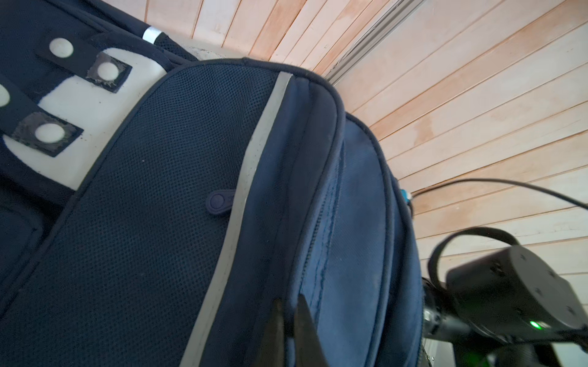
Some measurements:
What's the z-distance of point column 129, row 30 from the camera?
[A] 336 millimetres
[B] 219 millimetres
B
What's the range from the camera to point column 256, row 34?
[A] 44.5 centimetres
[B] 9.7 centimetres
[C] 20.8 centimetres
A
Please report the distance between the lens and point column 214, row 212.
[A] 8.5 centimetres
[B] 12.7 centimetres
B
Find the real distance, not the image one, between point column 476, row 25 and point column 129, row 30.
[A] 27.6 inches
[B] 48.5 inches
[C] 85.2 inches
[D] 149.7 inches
A
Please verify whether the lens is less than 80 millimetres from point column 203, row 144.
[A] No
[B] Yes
A
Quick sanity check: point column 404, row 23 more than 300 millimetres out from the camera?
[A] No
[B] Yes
B
